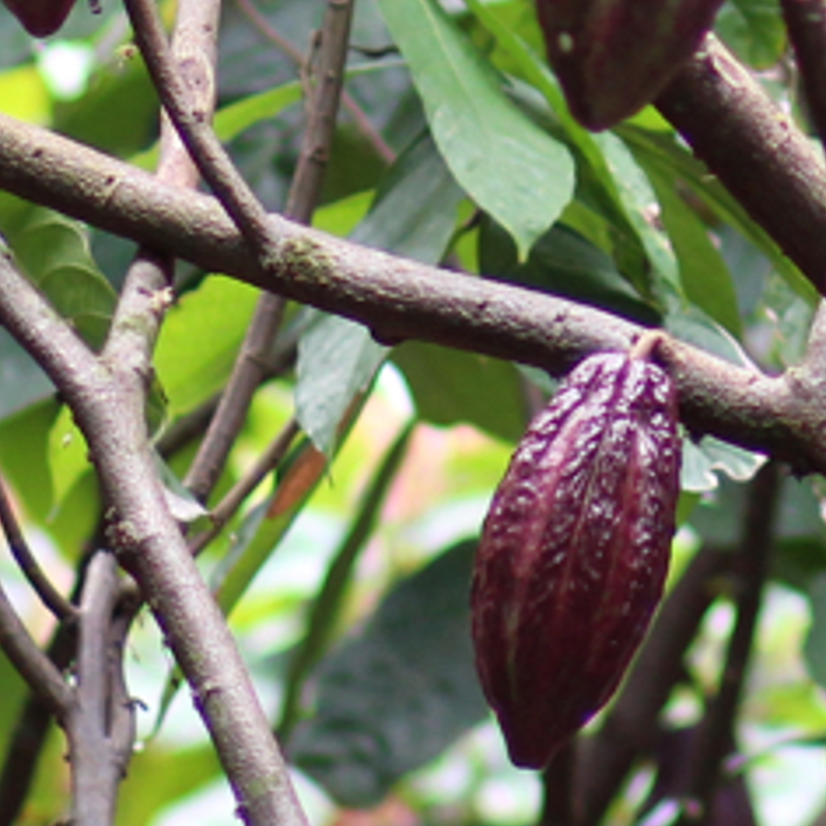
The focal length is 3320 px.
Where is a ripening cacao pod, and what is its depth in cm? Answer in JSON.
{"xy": [575, 551], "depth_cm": 130.5}
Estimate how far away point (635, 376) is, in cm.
132.1
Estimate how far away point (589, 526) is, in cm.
130.0
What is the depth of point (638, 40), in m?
1.17
